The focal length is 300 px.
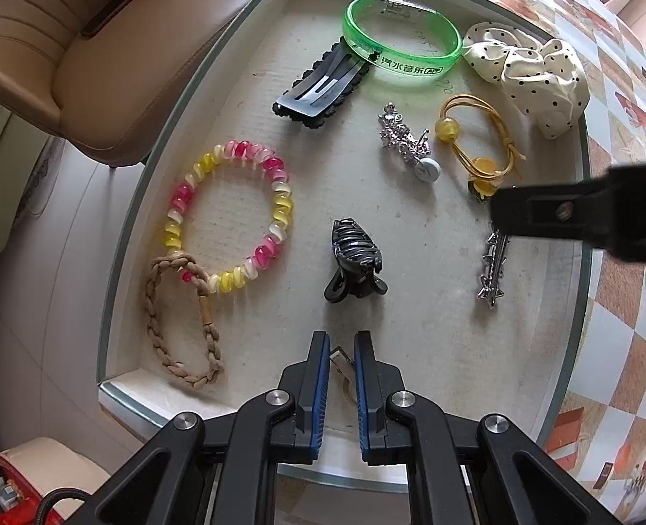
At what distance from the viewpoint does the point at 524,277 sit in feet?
0.448

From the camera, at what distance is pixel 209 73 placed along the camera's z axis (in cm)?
12.0

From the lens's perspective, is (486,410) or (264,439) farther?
(486,410)

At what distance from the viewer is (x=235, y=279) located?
12.9 centimetres

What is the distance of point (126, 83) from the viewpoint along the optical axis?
0.959ft

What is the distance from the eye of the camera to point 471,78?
0.147 metres

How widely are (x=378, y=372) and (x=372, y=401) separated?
16mm

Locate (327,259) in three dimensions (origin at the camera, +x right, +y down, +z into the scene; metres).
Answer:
(0.002, -0.001, 0.136)

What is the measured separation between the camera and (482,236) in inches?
5.42

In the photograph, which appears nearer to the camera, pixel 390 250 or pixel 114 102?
pixel 390 250

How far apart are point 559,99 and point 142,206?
0.209 meters

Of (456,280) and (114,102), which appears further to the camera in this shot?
(114,102)

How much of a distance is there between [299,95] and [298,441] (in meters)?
0.144

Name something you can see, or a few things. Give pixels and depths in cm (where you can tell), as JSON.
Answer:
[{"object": "flat black snap barrette", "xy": [322, 87], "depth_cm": 13.7}, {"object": "beige braided cord hair tie", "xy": [180, 319]}, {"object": "silver star-studded metal hair clip", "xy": [492, 267], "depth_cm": 13.2}]

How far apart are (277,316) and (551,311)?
143mm

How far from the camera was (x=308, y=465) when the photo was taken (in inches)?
4.07

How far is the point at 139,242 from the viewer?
4.55 inches

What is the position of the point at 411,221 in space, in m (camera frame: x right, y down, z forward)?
(0.042, -0.019, 0.138)
